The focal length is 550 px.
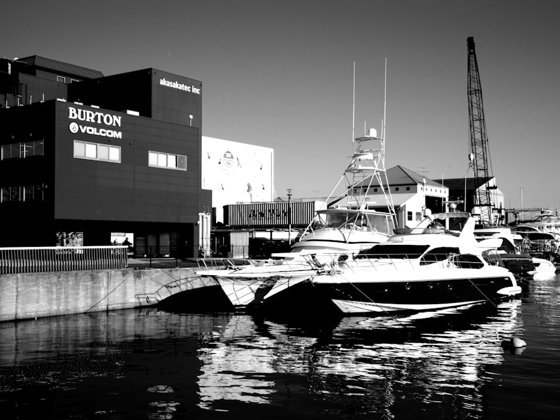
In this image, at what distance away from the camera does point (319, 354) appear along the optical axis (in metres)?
17.3

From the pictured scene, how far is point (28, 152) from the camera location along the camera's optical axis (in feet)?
118

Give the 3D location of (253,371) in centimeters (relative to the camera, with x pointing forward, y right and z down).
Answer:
(1537, -73, 449)

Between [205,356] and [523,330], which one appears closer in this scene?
[205,356]

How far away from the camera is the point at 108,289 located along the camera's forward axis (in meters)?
27.0

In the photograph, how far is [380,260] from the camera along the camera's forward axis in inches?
977

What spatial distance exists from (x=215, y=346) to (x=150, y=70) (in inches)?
1208

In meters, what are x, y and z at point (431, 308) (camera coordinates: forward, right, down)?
(24.76, 6.81, 4.42)

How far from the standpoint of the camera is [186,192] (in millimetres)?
40913

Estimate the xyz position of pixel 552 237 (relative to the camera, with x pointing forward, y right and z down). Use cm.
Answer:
(6739, 3351, 334)

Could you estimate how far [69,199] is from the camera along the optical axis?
3455 centimetres

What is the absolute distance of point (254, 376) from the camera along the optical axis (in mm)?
14925

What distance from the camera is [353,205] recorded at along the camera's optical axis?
156ft

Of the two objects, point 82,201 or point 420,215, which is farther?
point 420,215

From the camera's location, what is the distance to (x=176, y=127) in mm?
40616

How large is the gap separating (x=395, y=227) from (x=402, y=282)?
37.0 ft

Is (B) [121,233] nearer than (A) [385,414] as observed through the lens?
No

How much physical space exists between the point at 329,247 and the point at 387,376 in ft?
48.3

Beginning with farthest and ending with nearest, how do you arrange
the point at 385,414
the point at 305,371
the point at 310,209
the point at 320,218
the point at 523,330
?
the point at 310,209 → the point at 320,218 → the point at 523,330 → the point at 305,371 → the point at 385,414

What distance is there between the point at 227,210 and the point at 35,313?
3608 centimetres

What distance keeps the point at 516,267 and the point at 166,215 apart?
1046 inches

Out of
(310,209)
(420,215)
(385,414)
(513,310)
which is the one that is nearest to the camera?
(385,414)

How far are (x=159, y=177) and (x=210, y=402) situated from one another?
92.5 feet
